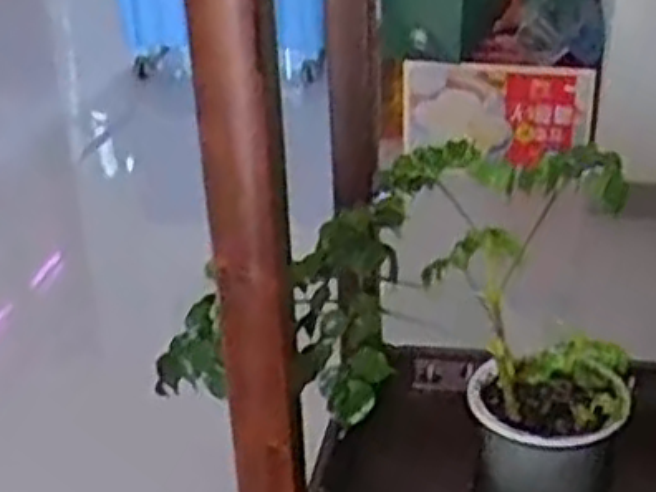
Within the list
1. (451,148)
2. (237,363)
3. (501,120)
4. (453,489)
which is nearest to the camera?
(237,363)

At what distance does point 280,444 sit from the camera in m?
0.578

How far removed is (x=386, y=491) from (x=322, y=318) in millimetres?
290

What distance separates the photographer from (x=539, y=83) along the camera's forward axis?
101.33 inches

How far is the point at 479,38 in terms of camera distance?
2.430 metres

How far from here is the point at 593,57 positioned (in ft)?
8.628

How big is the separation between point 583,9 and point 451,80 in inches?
19.56

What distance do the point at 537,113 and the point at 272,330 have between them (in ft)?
6.997

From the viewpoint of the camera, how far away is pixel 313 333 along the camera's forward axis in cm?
66.0

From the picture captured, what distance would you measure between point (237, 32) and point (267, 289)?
12.6 centimetres

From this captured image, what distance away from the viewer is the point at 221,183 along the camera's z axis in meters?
0.511

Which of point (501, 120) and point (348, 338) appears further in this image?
point (501, 120)

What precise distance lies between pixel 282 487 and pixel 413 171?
283mm

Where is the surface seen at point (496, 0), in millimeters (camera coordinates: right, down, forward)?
(371, -538, 2330)

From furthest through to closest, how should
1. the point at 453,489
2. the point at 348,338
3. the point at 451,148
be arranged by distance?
the point at 453,489 > the point at 451,148 > the point at 348,338

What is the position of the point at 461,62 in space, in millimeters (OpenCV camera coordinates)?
(316, -432, 2495)

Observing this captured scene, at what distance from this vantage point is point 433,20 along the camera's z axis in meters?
2.340

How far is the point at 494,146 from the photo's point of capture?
8.688ft

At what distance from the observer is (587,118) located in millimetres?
2611

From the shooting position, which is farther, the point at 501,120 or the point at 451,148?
the point at 501,120

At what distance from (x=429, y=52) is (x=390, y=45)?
93 mm

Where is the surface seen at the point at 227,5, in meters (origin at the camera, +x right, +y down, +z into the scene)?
(-0.042, -0.103, 0.468)
